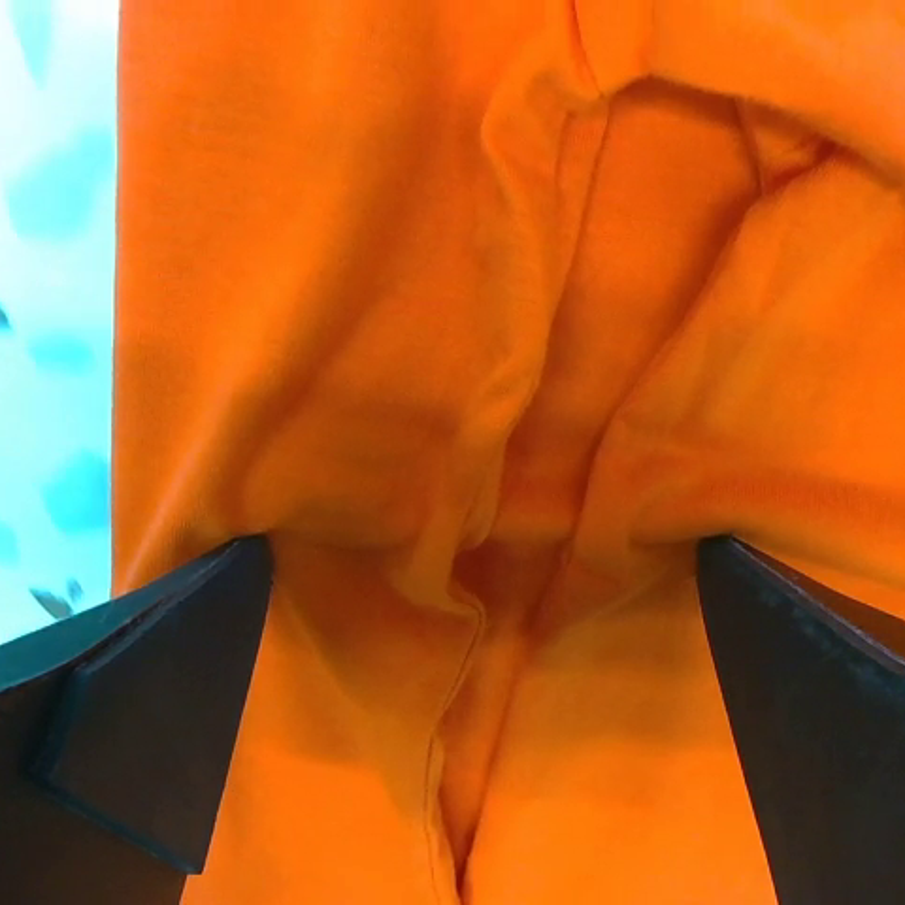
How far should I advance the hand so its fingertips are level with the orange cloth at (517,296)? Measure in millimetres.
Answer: The orange cloth at (517,296): 18 mm.
